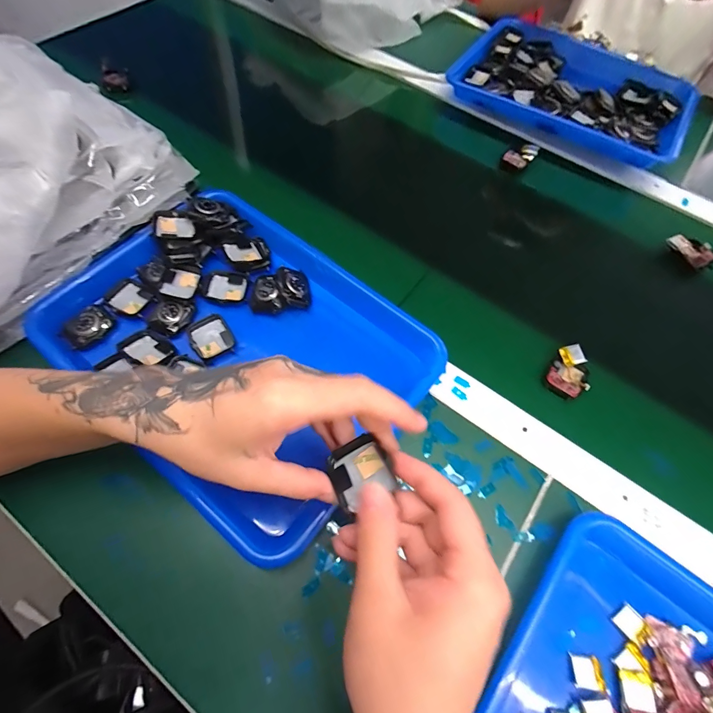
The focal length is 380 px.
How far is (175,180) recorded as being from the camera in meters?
0.404

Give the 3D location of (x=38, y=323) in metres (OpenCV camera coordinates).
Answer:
(-0.301, -0.030, 0.347)

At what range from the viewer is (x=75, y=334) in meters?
0.357

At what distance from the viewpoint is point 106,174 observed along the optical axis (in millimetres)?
357

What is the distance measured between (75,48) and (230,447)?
97.3cm

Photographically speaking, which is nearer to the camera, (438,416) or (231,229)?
(438,416)

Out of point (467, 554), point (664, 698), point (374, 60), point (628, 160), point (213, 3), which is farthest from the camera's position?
point (213, 3)

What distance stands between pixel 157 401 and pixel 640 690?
14.85 inches

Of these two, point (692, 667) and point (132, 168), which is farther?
point (132, 168)

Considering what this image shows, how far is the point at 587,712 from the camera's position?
10.13 inches

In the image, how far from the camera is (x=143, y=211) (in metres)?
0.389

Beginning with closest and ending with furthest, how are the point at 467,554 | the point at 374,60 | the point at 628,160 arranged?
the point at 467,554 → the point at 628,160 → the point at 374,60

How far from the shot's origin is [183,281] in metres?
0.390

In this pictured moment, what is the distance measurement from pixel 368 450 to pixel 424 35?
81.5 centimetres

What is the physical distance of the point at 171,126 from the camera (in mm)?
568

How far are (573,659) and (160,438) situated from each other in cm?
32.7

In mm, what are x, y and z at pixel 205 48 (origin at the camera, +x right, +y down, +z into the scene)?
(-304, -616, 762)

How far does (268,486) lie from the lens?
21.0 cm

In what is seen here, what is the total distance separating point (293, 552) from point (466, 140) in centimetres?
66.0

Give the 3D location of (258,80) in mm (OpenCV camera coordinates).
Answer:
(-199, -554, 768)

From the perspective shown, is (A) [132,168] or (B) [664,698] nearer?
(B) [664,698]

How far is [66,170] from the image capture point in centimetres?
32.6

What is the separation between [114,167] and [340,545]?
1.304 ft
